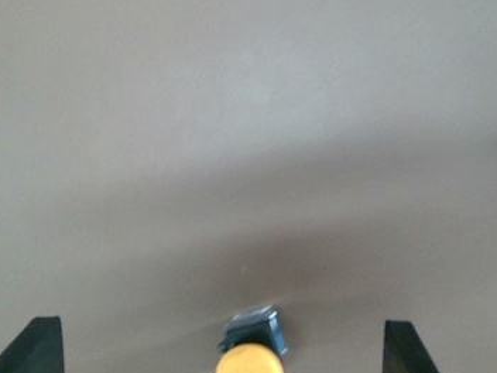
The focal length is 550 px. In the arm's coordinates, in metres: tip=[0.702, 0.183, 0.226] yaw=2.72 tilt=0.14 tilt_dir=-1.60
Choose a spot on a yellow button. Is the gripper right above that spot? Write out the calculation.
Yellow button: at (250, 368)
Going straight down, the gripper lands at: (264, 224)
Gap right in the picture ≈ -0.005 m
Gap up in the picture ≈ -0.071 m
Picture right, in the arm's axes = (cos(yaw), sin(yaw)) = (cos(2.72), sin(2.72)) = (-0.912, 0.409)
Picture up, in the arm's axes = (-sin(yaw), cos(yaw)) = (-0.409, -0.912)
Move = gap right × picture right + gap up × picture up = -0.005 × (-0.912, 0.409) + (-0.071) × (-0.409, -0.912) = (0.034, 0.063) m
Goal = tip + move = (0.702, 0.183) + (0.034, 0.063) = (0.736, 0.246) m
Distance to move = √(0.034² + 0.063²) = 0.072 m
Lined up (within 0.02 m)? 0.072 ≥ 0.02, so no
